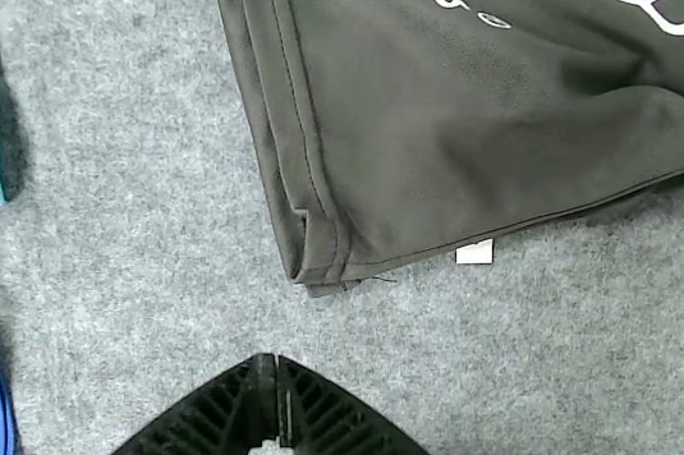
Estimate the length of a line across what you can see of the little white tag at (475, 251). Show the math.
Actual span ≈ 1.4 cm
Edge pixels: (455, 251), (492, 251)
Span in the image = 492 − 455 = 37 px
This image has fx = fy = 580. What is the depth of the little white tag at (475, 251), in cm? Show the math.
Depth = focal length × actual span ÷ span in the image = 580 × 1.4 ÷ 37 = 21.9 cm
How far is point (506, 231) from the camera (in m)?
0.220
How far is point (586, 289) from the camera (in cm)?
22.5
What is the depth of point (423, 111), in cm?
21.6
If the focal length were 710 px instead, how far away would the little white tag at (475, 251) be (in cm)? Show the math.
Depth = focal length × actual span ÷ span in the image = 710 × 1.4 ÷ 37 = 26.9 cm
